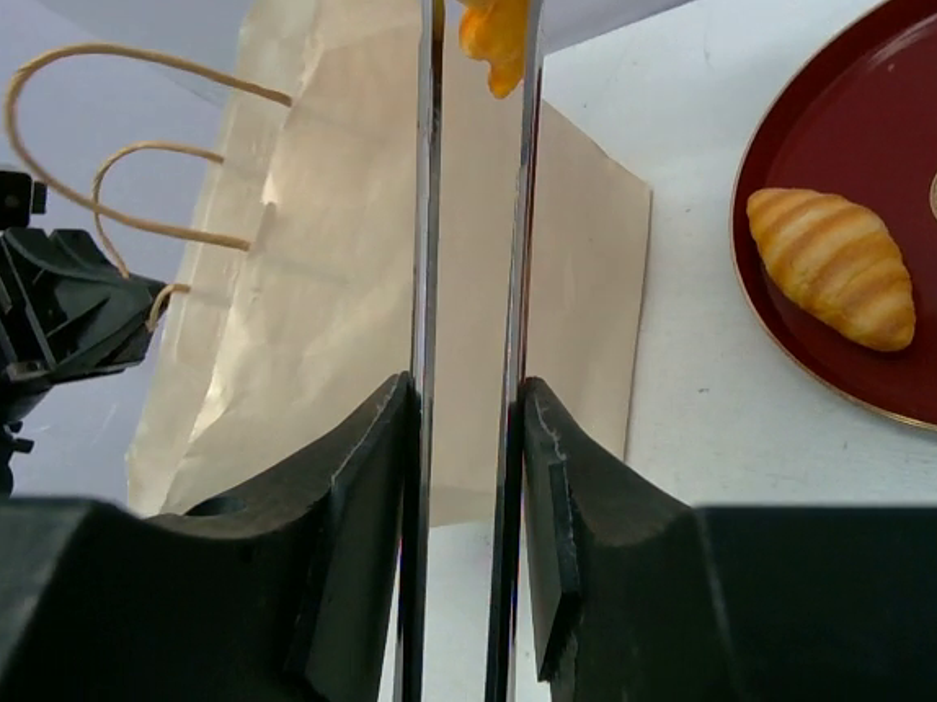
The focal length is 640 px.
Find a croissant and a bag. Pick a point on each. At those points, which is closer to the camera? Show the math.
Croissant: pixel (830, 253), depth ≈ 36.9 cm
Bag: pixel (315, 301), depth ≈ 30.6 cm
Compare the depths: 30.6 < 36.9
Closer: bag
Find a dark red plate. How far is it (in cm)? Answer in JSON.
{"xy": [898, 121], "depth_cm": 41.5}
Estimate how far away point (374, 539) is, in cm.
10.0
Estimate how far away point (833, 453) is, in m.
0.377
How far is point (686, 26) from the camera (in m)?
0.571
